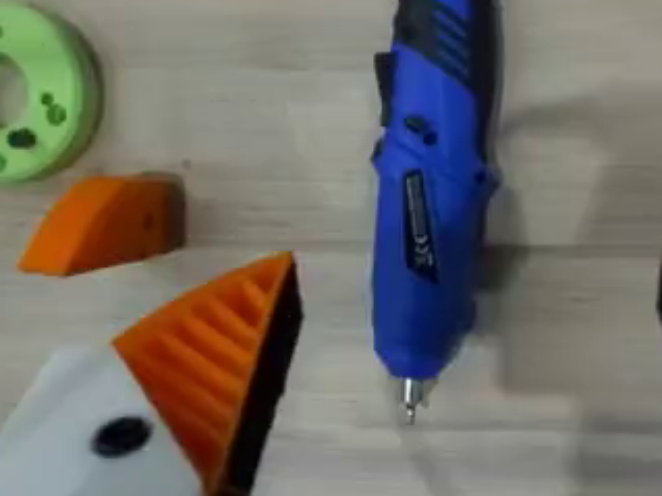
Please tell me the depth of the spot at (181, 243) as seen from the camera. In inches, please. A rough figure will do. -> approximately 16 inches
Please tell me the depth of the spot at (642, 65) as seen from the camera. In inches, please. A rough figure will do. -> approximately 14 inches
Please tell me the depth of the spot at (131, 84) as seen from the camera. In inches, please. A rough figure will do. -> approximately 16 inches
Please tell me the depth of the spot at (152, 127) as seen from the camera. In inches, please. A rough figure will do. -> approximately 16 inches
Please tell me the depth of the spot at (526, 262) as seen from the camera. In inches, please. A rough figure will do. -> approximately 14 inches
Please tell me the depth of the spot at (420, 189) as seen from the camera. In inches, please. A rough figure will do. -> approximately 13 inches
